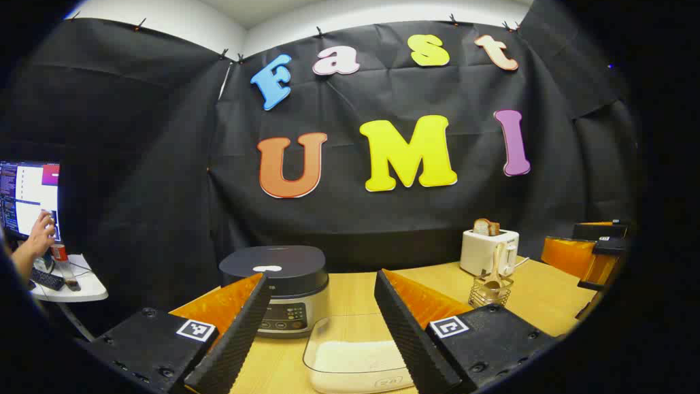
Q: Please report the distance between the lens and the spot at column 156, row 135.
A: Approx. 601 millimetres
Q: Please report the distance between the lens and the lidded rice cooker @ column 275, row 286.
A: Approx. 288 millimetres
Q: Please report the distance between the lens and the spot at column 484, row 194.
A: Approx. 664 millimetres
